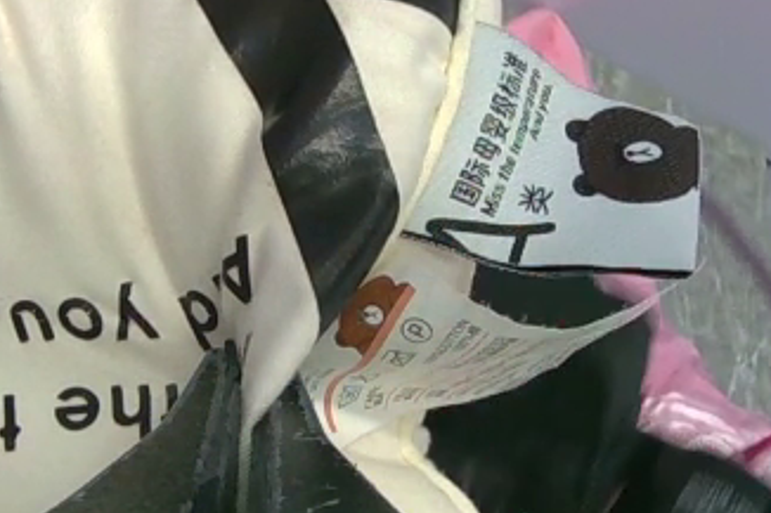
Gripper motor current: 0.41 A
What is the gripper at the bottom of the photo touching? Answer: It is touching cream-coloured fabric with black lettering.
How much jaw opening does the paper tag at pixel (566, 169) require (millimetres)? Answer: about 43 millimetres
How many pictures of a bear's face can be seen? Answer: Two
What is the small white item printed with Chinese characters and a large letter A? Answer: A label
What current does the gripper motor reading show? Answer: The gripper motor current is 0.41 A.
